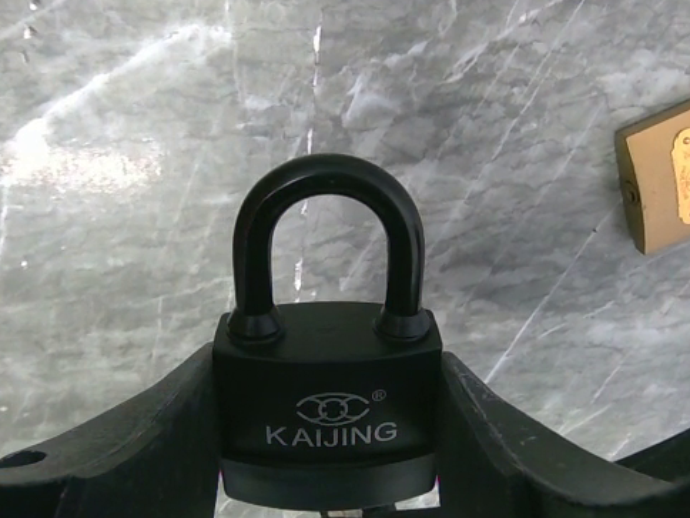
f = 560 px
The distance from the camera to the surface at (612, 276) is 30.1 cm.
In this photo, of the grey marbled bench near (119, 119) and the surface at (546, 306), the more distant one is the surface at (546, 306).
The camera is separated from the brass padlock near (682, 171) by 25.8 cm.
